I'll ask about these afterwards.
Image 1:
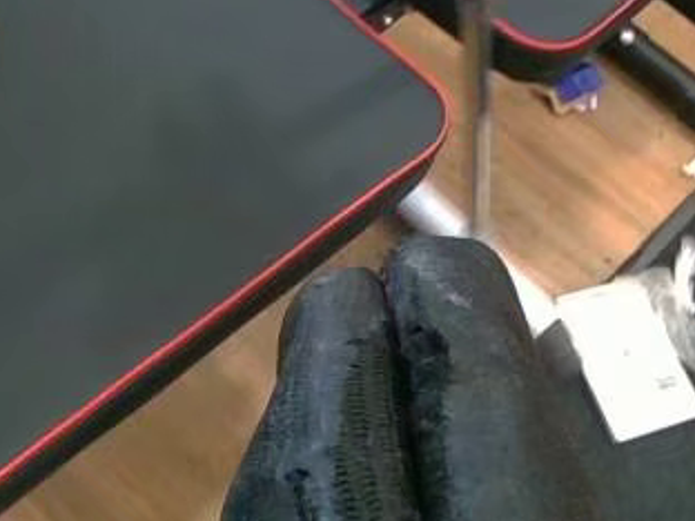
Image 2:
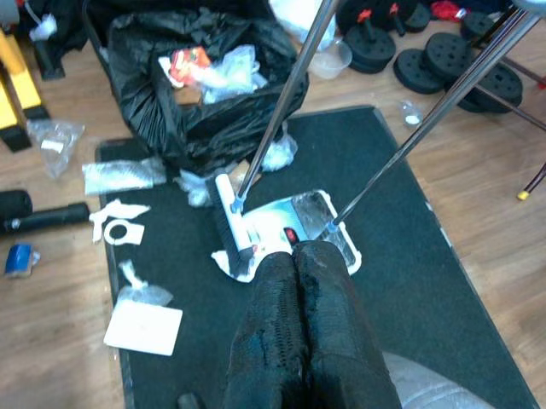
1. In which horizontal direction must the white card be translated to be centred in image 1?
left
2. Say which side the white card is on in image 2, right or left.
left
